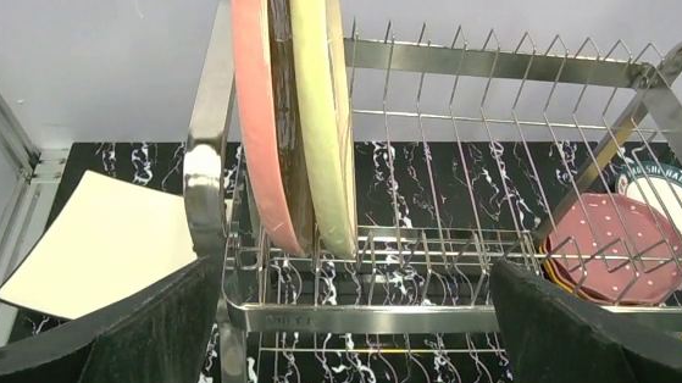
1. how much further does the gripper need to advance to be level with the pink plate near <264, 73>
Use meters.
Roughly 0.078 meters
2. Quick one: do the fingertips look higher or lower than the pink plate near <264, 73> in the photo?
Lower
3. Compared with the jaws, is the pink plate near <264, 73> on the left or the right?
Left
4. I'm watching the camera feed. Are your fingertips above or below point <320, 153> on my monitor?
Below
